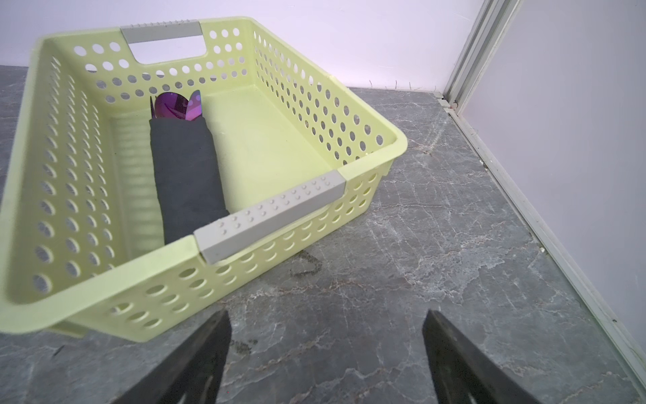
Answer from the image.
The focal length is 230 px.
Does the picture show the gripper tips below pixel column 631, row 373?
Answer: no
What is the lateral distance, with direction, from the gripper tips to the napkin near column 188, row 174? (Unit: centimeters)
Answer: left by 11.9
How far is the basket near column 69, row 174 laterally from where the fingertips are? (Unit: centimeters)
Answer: left by 16.9
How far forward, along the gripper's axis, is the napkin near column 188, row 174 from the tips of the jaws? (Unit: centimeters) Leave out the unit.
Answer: 12.5
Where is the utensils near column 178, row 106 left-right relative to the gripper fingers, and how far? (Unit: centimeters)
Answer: left by 17.2
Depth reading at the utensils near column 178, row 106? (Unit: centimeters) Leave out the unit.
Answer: 26.8
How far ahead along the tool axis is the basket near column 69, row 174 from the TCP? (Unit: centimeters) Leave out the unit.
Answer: 8.0
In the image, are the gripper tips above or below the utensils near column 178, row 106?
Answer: below
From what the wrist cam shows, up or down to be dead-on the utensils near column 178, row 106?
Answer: up
